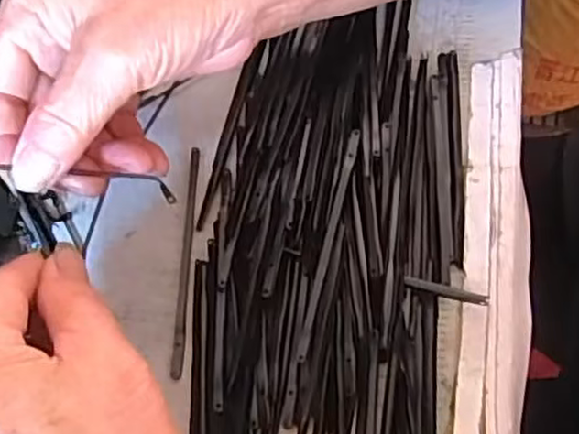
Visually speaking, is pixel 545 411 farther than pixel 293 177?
Yes

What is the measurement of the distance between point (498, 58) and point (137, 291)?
0.189 meters

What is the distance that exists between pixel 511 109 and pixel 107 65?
0.559 ft

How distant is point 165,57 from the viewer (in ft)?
0.778

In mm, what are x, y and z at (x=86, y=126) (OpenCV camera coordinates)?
(-68, -30, 240)

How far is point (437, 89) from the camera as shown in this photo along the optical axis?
1.008 ft

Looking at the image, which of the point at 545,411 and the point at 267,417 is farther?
the point at 545,411

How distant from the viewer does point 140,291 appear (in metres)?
0.294

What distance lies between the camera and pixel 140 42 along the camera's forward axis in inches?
9.09

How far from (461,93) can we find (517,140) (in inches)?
1.31

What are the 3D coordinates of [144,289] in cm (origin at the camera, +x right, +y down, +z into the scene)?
(-6.0, 3.0, 29.4)

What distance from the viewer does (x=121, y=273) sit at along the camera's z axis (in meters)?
0.298

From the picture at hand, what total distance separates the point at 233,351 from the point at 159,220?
7.0 cm

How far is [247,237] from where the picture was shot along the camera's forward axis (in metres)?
0.282

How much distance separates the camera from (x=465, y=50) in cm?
31.6

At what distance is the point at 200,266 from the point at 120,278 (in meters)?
0.035

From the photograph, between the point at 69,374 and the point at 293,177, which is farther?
the point at 293,177

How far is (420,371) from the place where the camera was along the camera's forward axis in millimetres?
263

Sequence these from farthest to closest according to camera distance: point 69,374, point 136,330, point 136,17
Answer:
point 136,330 > point 136,17 > point 69,374

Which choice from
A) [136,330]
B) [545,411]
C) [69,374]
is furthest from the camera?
[545,411]

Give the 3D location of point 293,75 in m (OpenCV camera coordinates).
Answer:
(0.002, -0.064, 0.319)

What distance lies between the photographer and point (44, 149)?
0.796 ft

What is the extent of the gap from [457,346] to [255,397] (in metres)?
0.079
